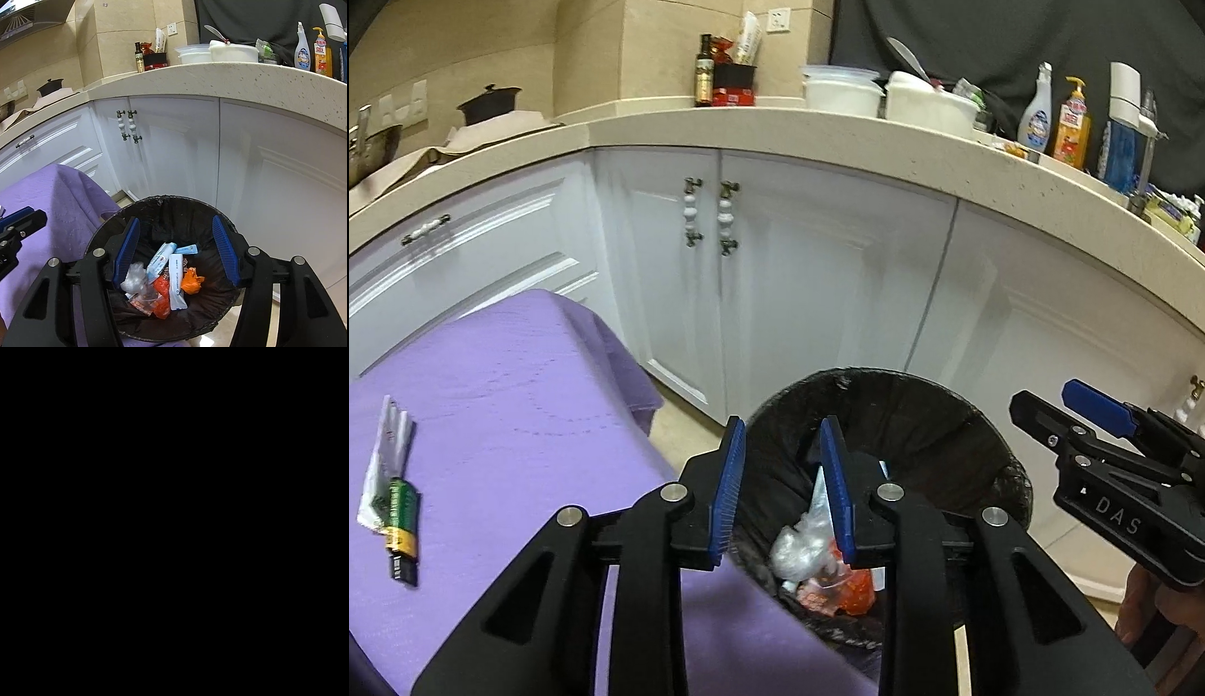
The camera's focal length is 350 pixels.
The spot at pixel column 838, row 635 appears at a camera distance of 163 mm.
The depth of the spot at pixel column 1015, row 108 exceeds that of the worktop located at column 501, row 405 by 365 mm.
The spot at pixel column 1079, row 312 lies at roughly 274 mm from the camera.
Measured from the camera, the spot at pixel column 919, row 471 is 367 mm away.
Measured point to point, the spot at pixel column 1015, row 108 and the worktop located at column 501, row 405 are 1091 mm apart.
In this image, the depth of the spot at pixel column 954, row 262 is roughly 352 mm.
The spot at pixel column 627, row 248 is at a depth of 720 mm.
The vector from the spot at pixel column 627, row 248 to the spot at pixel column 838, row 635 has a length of 790 mm.
